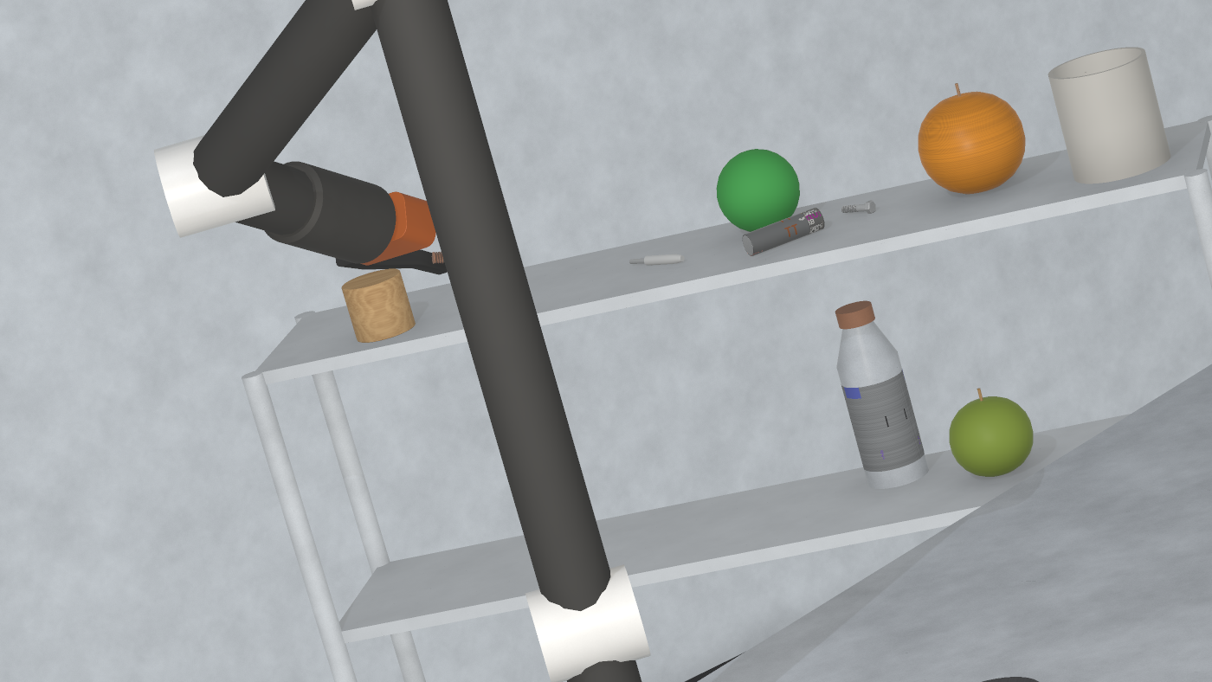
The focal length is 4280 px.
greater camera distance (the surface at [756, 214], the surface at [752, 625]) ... the surface at [752, 625]
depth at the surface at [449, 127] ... 239 centimeters
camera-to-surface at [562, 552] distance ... 246 centimeters
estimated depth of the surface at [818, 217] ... 337 centimeters
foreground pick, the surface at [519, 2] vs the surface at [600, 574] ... the surface at [600, 574]
